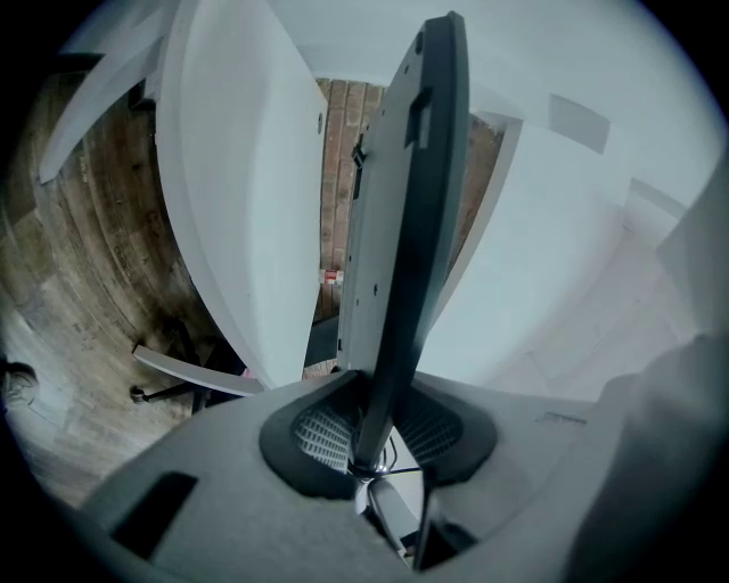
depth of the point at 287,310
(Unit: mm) 424
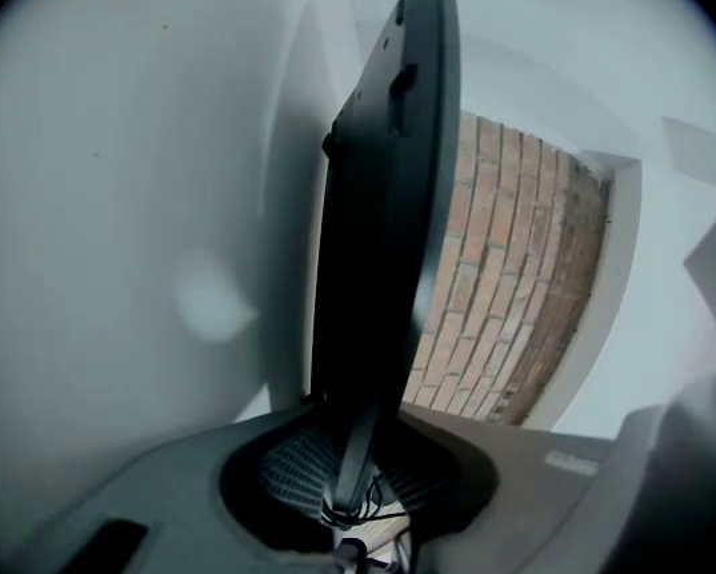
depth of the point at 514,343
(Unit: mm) 511
